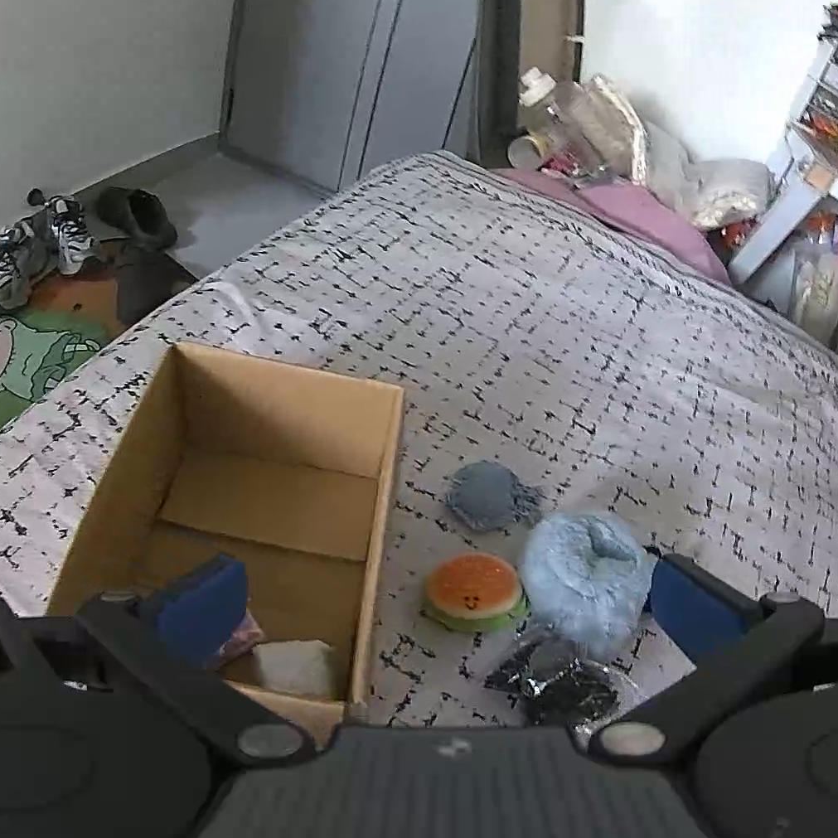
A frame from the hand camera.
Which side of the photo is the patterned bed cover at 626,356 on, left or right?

Right.

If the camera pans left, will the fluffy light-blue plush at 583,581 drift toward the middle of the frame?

No.

